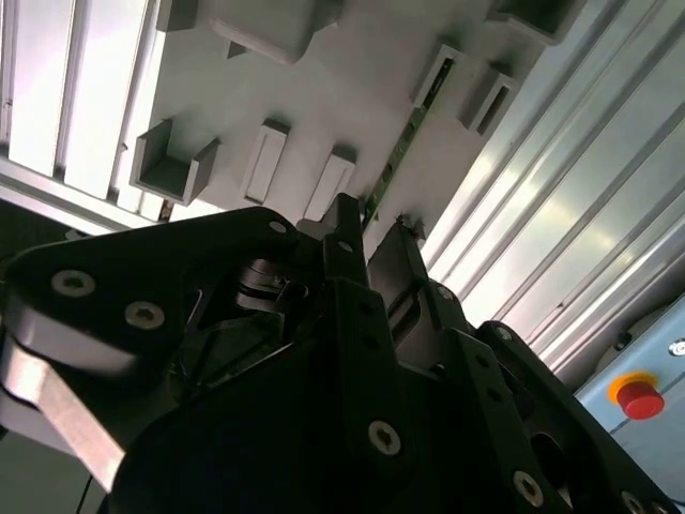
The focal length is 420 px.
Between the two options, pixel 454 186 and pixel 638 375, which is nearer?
pixel 454 186

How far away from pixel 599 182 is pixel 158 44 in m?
0.305

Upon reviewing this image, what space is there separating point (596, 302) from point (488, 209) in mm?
131

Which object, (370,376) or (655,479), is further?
(655,479)

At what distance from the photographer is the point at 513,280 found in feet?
1.108

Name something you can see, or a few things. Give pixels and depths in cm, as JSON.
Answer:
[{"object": "red stop button", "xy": [640, 395], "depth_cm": 31.6}]

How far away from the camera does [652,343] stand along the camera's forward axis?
1.027 ft

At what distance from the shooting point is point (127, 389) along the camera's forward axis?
0.067 metres

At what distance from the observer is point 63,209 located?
323 millimetres

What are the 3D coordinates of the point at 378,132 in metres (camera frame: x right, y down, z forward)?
(0.024, -0.079, 0.273)

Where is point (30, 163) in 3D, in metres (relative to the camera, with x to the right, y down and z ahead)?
(-0.225, -0.066, 0.304)

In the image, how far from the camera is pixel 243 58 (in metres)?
0.253

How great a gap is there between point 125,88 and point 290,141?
4.44 inches

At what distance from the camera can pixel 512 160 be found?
0.287 metres

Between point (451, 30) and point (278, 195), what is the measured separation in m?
0.149

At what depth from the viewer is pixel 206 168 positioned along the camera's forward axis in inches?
10.82

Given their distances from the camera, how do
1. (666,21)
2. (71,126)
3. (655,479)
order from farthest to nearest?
1. (655,479)
2. (71,126)
3. (666,21)

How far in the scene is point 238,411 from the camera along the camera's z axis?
65mm
